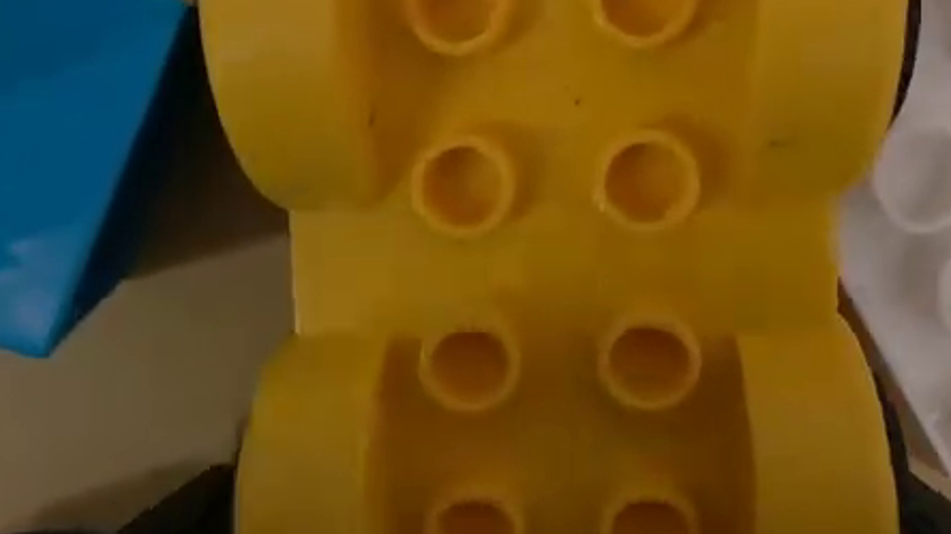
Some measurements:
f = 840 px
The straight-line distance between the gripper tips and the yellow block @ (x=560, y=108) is 49 mm.
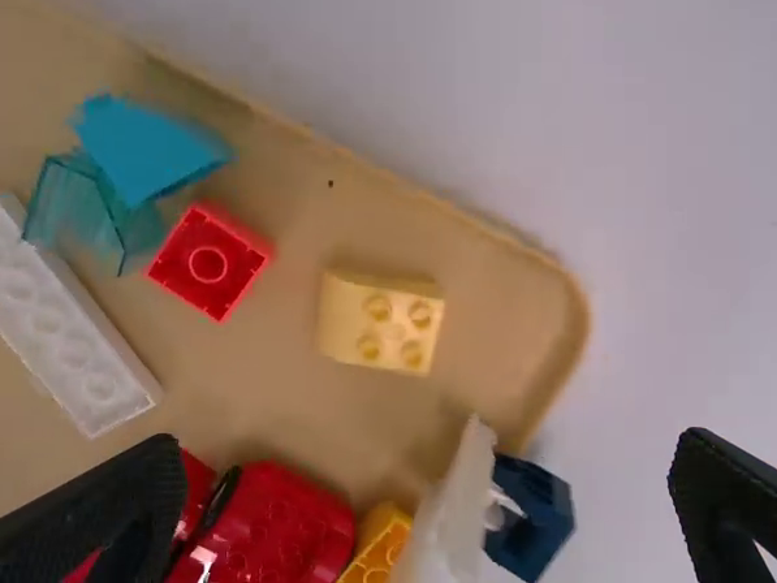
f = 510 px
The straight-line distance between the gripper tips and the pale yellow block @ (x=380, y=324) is 106 mm.
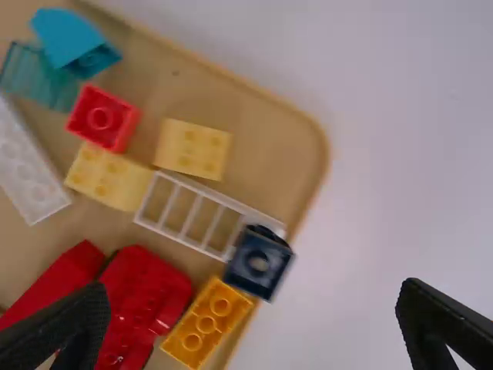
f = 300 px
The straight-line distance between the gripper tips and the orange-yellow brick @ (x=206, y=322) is 130 mm.
